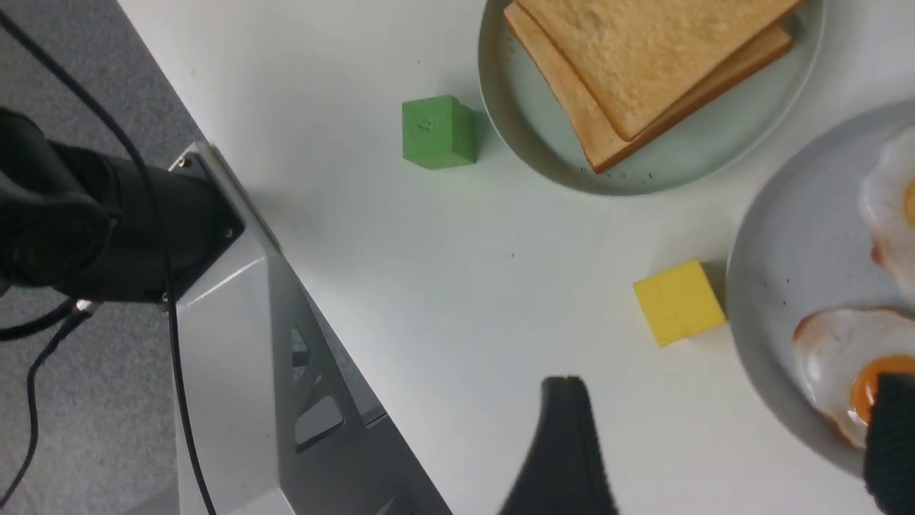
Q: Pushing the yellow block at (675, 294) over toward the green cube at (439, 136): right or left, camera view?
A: left
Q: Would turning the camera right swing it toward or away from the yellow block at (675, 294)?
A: toward
